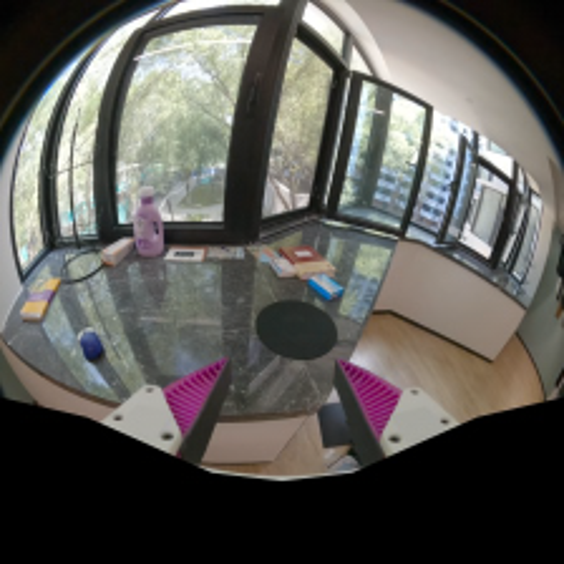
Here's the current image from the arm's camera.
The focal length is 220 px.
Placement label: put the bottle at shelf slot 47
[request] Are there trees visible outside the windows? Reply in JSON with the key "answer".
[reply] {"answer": "yes"}
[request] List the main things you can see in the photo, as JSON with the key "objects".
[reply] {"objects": ["gripper fingers", "dark countertop", "purple-pink bottle", "round black mat", "small dark blue object", "yellow and purple packet", "blue and white packet", "windows", "trees", "wooden floor"]}
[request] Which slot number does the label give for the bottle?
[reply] The label gives slot 47 for the bottle.
[request] From where this photo was taken, how far away is the pink bottle at column 149, row 227?
[reply] 702 mm.
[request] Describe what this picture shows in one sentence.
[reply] A gripper with magenta-lined fingers reaches toward a dark, shiny countertop by large windows, with a few small items on it and trees outside.
